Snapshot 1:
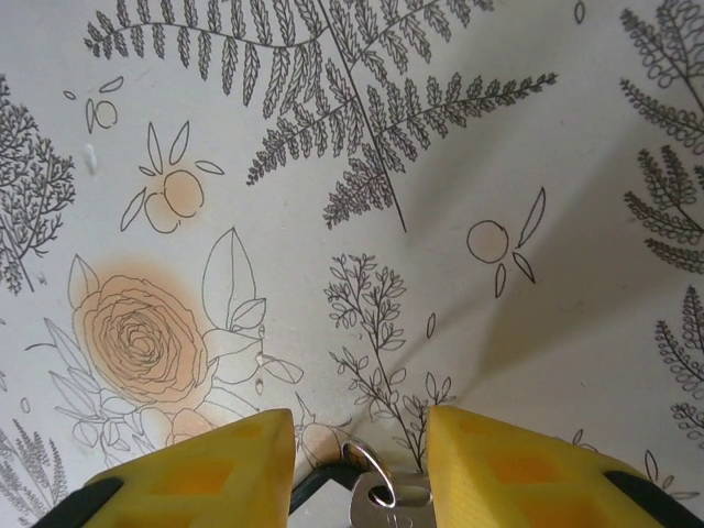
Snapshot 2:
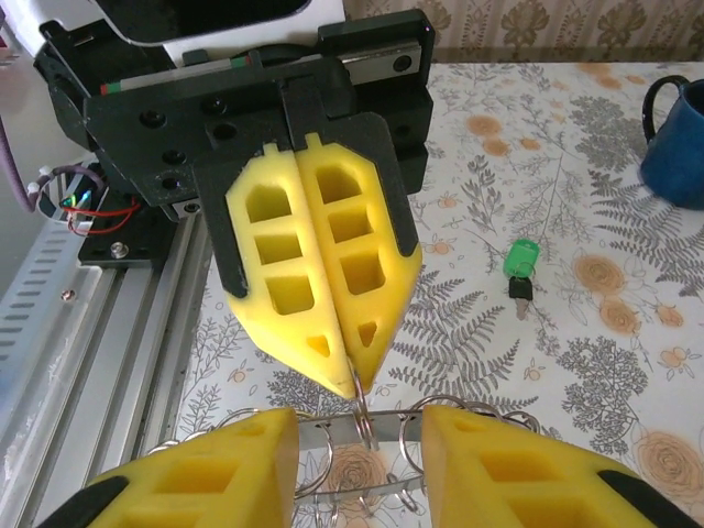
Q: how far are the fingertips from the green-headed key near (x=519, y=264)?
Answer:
29 cm
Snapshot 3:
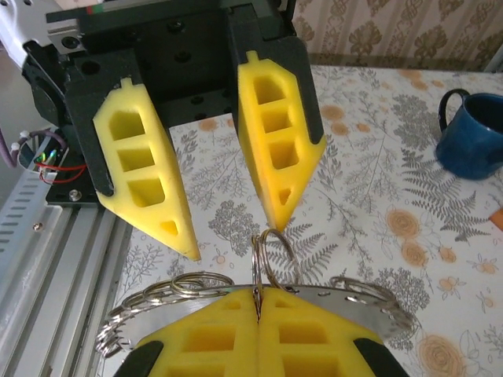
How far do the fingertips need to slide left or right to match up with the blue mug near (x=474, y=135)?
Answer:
27 cm right
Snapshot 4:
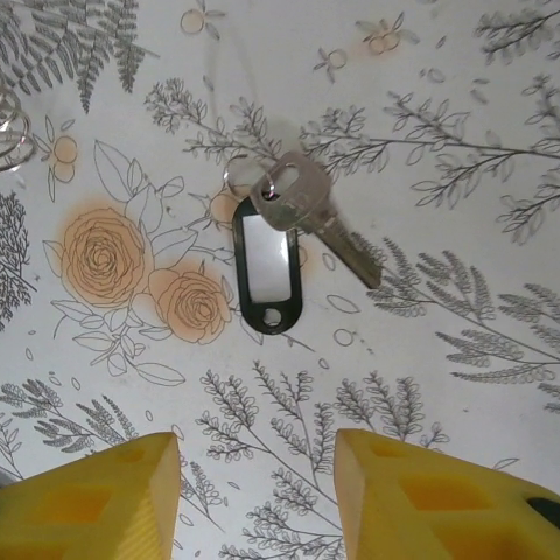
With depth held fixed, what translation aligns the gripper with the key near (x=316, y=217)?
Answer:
2 cm right; 3 cm up
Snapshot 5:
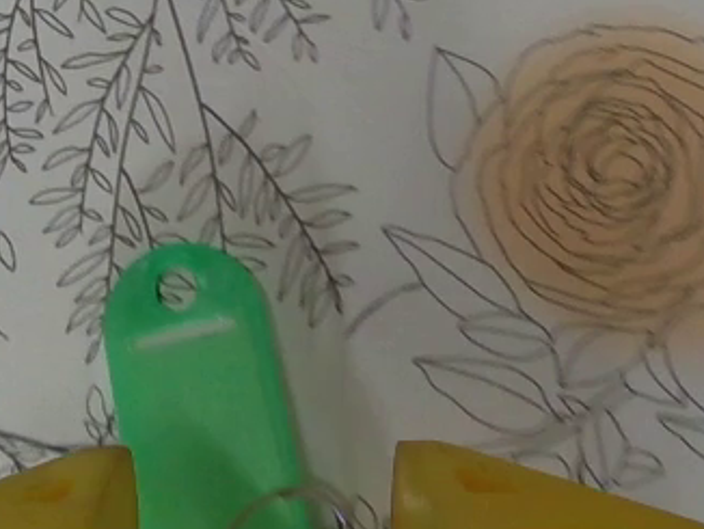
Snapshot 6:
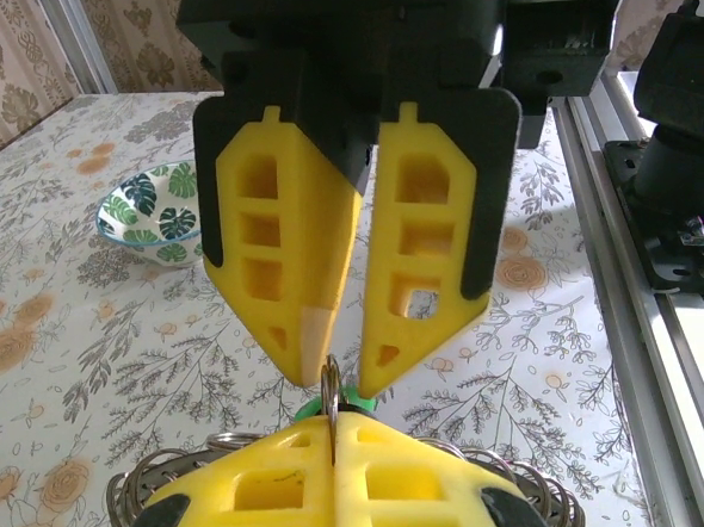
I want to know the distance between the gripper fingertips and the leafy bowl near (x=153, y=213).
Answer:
38 cm
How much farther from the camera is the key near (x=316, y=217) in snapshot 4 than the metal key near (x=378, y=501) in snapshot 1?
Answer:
5 cm
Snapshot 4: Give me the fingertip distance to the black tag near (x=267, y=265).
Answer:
8 cm
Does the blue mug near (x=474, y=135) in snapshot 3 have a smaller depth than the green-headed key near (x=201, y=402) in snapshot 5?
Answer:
no
